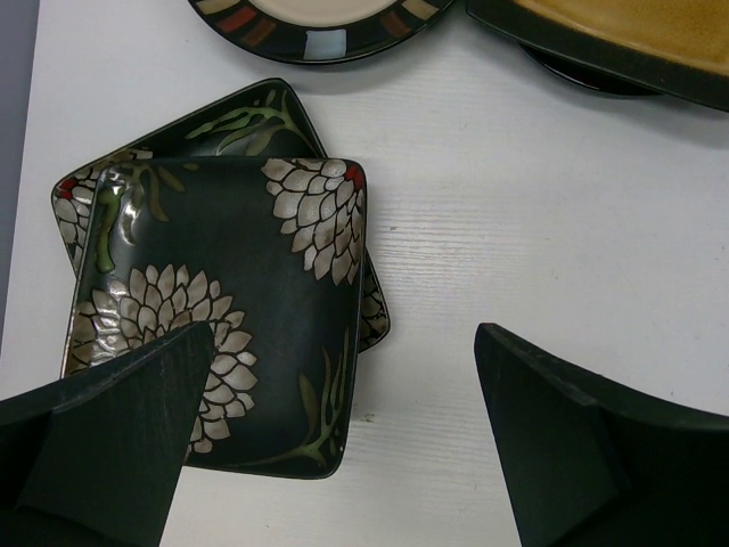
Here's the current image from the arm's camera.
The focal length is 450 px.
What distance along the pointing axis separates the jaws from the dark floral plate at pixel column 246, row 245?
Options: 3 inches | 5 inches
5 inches
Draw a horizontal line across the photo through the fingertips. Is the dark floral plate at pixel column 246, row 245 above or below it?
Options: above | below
above
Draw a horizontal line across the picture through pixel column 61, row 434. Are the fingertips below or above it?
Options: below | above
above
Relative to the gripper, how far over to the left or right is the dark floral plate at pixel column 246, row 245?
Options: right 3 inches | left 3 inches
left 3 inches
